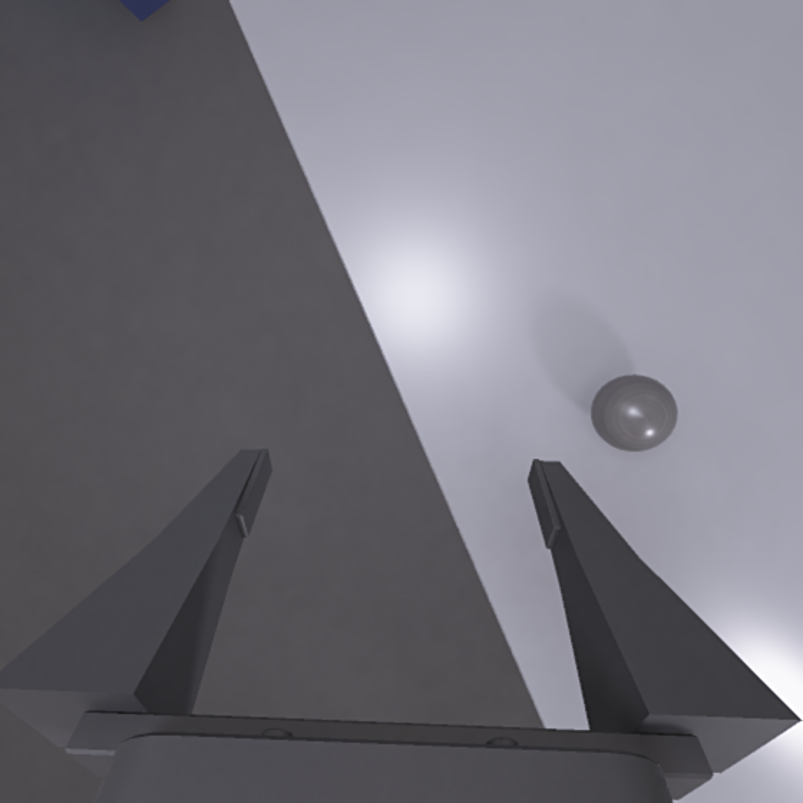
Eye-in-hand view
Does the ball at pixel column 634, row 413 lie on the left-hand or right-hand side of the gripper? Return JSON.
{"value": "right"}
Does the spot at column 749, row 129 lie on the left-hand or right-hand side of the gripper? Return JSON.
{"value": "right"}
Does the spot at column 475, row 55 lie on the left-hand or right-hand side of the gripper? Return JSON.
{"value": "right"}
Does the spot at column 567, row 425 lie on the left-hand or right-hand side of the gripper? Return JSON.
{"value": "right"}
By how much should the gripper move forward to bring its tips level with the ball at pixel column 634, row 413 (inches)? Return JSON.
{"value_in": 5.6}
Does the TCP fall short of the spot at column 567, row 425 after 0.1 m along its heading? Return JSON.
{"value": true}
